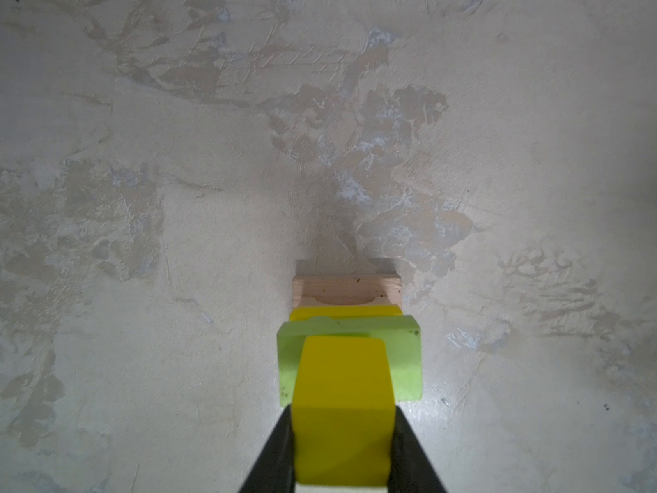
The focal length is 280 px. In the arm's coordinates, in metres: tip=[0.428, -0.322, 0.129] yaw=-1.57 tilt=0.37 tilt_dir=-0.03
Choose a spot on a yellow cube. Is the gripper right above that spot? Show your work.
Yellow cube: at (342, 410)
Spot straight below the gripper: (340, 397)
Gap right in the image ≈ 0.000 m
Gap up in the image ≈ 0.008 m (measured parallel to the ground, though from here the point appears below the landing spot)
Image right, in the arm's axes = (cos(yaw), sin(yaw)) = (cos(-1.57), sin(-1.57)) = (0.001, -1.000)
Image up, in the arm's axes = (-sin(yaw), cos(yaw)) = (1.000, 0.001)
Move = gap right × image right + gap up × image up = 0.000 × (0.001, -1.000) + 0.008 × (1.000, 0.001) = (0.008, 0.000) m
Goal = tip + move = (0.428, -0.322) + (0.008, 0.000) = (0.436, -0.322) m
Distance to move = √(0.008² + 0.000²) = 0.008 m
Lined up (within 0.02 m)? 0.008 < 0.02, so yes
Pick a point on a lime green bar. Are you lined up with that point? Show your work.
Lime green bar: at (406, 354)
Spot straight below the gripper: (340, 397)
Gap right in the image ≈ 0.027 m
Gap up in the image ≈ 0.004 m
Image right, in the arm's axes = (cos(yaw), sin(yaw)) = (cos(-1.57), sin(-1.57)) = (0.001, -1.000)
Image up, in the arm's axes = (-sin(yaw), cos(yaw)) = (1.000, 0.001)
Move = gap right × image right + gap up × image up = 0.027 × (0.001, -1.000) + 0.004 × (1.000, 0.001) = (0.004, -0.027) m
Goal = tip + move = (0.428, -0.322) + (0.004, -0.027) = (0.432, -0.349) m
Distance to move = √(0.004² + (-0.027)²) = 0.027 m
Lined up (within 0.02 m)? 0.027 ≥ 0.02, so no
